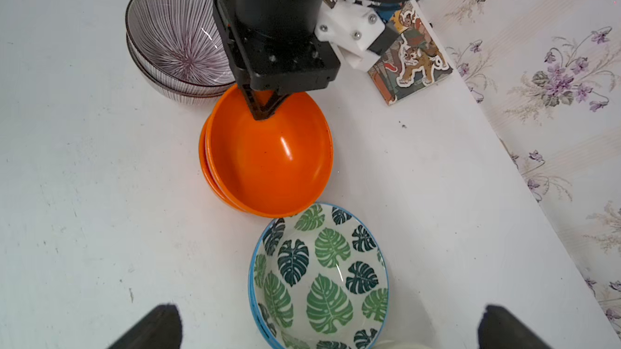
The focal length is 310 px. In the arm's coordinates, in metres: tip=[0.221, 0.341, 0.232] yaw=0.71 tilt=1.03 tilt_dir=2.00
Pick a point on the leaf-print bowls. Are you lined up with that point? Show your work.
Leaf-print bowls: pixel (317, 282)
Going straight down, the gripper lands at: (216, 326)
Gap right in the image ≈ 0.086 m
Gap up in the image ≈ 0.036 m
Image right, in the arm's axes = (cos(yaw), sin(yaw)) = (cos(0.71), sin(0.71)) = (0.758, 0.652)
Image up, in the arm's axes = (-sin(yaw), cos(yaw)) = (-0.652, 0.758)
Move = gap right × image right + gap up × image up = 0.086 × (0.758, 0.652) + 0.036 × (-0.652, 0.758) = (0.042, 0.083) m
Target = tip + move = (0.221, 0.341) + (0.042, 0.083) = (0.263, 0.424) m
Length of the move = √(0.042² + 0.083²) = 0.093 m
Lined up (within 0.02 m)? 0.093 ≥ 0.02, so no
